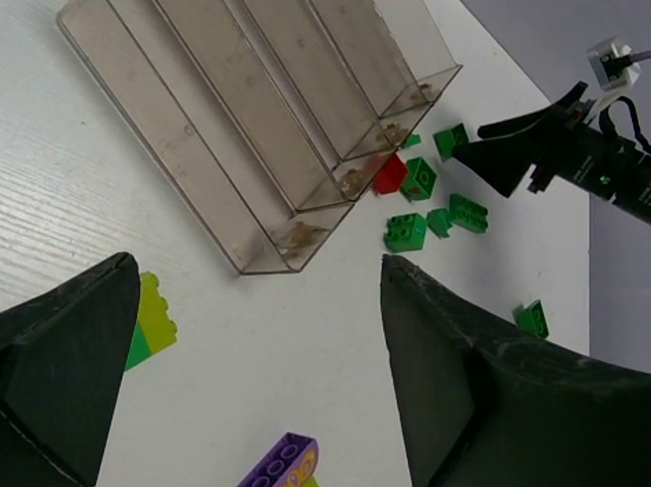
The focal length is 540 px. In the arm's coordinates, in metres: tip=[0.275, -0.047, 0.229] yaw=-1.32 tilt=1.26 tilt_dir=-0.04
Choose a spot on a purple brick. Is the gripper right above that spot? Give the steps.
Purple brick: pixel (284, 468)
Going straight down, the gripper lands at: (15, 305)
Error right in the image: about 0.186 m
Error up in the image: about -0.105 m
Image right, in the arm's axes = (cos(yaw), sin(yaw)) = (cos(-1.32), sin(-1.32)) = (0.248, -0.969)
Image up, in the arm's axes = (-sin(yaw), cos(yaw)) = (0.969, 0.248)
Move = error right * image right + error up * image up = 0.186 * (0.248, -0.969) + (-0.105) * (0.969, 0.248) = (-0.056, -0.206) m
New position = tip + move = (0.275, -0.047) + (-0.056, -0.206) = (0.219, -0.253) m
Length of the move = sqrt((-0.056)^2 + (-0.206)^2) = 0.213 m
Lined up (within 0.02 m)? 0.213 >= 0.02, so no
